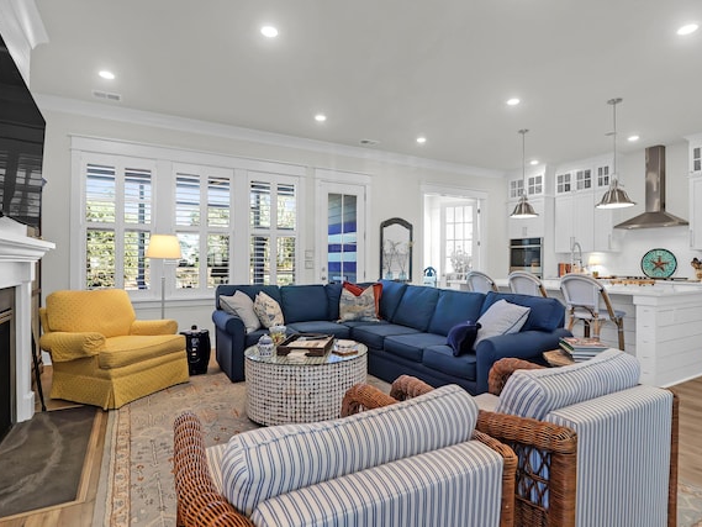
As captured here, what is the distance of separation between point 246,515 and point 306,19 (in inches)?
124

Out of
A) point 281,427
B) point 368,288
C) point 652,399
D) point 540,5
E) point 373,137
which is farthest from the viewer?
point 373,137

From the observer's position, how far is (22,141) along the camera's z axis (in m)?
2.59

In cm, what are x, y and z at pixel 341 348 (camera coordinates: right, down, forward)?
(-7, 63, 319)

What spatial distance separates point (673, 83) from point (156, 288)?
583 centimetres

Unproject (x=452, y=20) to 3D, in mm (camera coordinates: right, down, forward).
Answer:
(722, -1731, 3051)

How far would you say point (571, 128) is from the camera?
17.9ft

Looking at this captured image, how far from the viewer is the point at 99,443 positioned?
2.69 m

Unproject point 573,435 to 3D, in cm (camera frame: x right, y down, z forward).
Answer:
(61, 47, 117)

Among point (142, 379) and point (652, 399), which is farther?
point (142, 379)

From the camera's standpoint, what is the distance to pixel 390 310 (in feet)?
15.8

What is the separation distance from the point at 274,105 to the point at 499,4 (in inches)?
104

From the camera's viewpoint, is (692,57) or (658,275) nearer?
(692,57)

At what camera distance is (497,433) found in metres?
1.27

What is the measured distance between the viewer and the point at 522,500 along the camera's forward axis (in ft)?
4.27

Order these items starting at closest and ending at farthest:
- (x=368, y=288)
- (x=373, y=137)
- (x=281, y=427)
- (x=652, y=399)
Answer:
(x=281, y=427) < (x=652, y=399) < (x=368, y=288) < (x=373, y=137)

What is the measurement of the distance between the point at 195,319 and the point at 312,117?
2.86m

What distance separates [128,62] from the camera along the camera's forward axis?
148 inches

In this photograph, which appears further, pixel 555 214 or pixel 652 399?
pixel 555 214

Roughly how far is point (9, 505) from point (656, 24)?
15.9 feet

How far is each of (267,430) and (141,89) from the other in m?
4.44

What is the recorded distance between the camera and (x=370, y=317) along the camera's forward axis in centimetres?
472

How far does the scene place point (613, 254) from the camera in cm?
705
